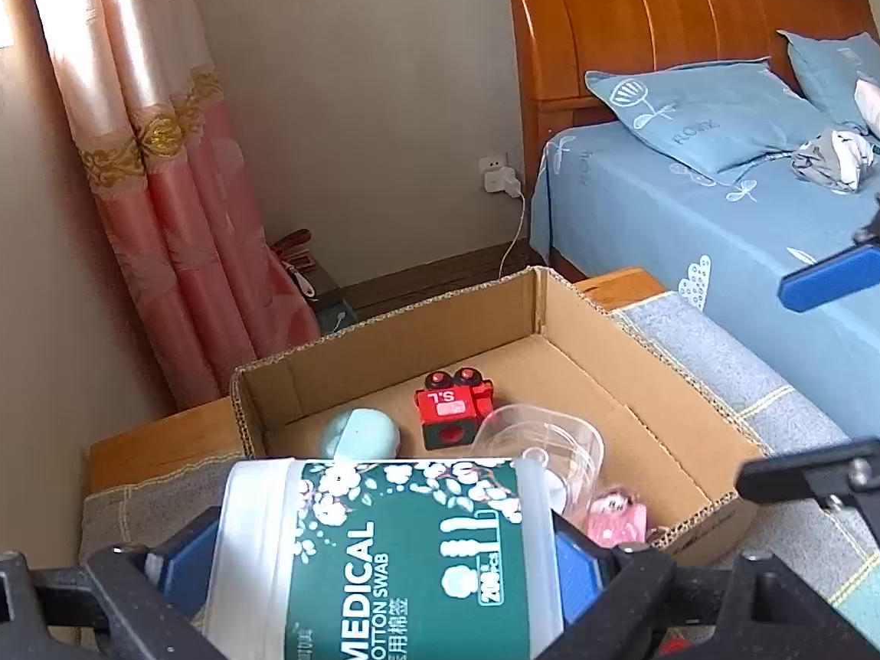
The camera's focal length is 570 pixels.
Prompt: open gripper how much for the red toy (millimeters)?
Response: 50 mm

Prompt: Could you estimate how far the cardboard box is from the camera (millimeters)?
Response: 447 mm

Prompt: What distance is the red toy from the camera at (millimeters)?
Response: 371 mm

